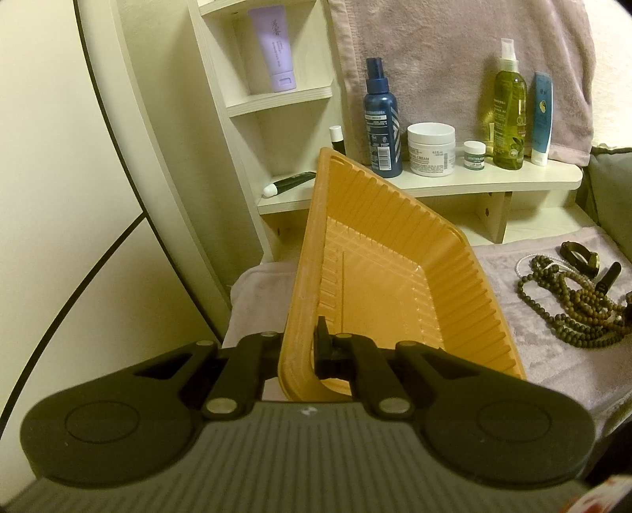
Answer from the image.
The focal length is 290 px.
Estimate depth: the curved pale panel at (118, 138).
about 14.5 inches
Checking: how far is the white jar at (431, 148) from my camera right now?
about 12.7 inches
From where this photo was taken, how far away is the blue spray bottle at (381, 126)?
about 12.7 inches
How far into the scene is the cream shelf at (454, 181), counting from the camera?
about 13.0 inches
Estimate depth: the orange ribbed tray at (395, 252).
about 13.7 inches
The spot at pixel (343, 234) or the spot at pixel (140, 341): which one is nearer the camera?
the spot at pixel (343, 234)
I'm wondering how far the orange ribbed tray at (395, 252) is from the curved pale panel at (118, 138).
about 17.6 inches
